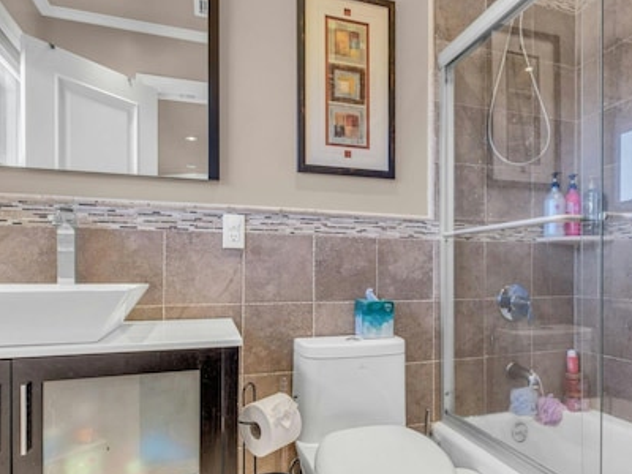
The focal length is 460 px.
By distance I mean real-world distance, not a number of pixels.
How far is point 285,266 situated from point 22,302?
0.83 m

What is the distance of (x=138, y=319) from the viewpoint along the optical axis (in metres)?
1.61

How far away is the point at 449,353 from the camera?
1849 millimetres

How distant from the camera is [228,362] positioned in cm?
122

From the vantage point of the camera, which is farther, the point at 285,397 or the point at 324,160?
the point at 324,160

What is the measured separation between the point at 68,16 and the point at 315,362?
1363 millimetres

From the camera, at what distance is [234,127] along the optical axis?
1734 mm

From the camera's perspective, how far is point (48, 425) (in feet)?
3.74

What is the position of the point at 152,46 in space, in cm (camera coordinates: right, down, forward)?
(-53, -63, 168)

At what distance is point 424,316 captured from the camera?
1.86m

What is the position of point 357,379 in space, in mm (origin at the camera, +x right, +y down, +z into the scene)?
(151, 502, 1555)

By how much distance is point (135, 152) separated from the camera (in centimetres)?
164

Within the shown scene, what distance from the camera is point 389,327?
1685 millimetres

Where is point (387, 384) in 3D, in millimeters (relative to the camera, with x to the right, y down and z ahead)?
(260, 529, 1571)

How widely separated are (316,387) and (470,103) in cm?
131

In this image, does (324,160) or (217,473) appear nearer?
(217,473)

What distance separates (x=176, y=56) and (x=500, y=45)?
3.96 ft

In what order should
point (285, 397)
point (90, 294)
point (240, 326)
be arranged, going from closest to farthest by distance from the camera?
point (90, 294) → point (285, 397) → point (240, 326)

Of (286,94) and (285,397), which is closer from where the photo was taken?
(285,397)

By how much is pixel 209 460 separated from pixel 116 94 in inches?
47.1

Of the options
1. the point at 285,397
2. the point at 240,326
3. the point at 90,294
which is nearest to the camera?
the point at 90,294

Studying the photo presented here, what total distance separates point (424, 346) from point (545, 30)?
4.36 feet

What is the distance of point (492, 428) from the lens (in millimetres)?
1617
